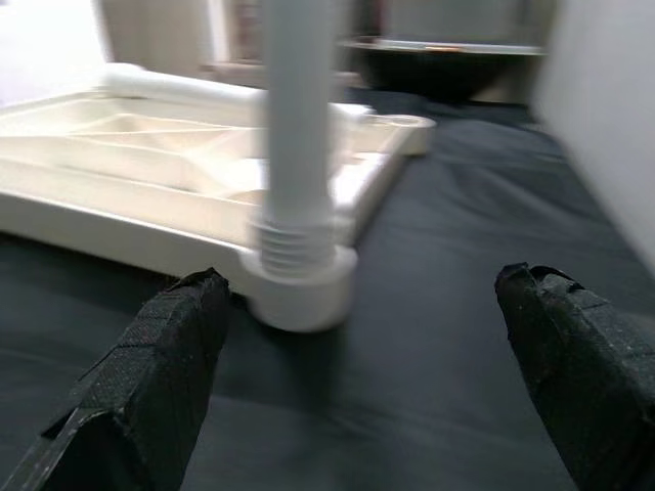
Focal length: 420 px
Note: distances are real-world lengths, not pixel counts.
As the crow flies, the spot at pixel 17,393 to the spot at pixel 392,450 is 0.161m.
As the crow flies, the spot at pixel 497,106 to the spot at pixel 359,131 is 0.427m.
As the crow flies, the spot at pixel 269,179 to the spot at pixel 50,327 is 0.141m.
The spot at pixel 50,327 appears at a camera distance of 0.215m.
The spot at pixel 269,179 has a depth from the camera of 0.190m.
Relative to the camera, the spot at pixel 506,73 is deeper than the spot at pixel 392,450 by 0.640m.
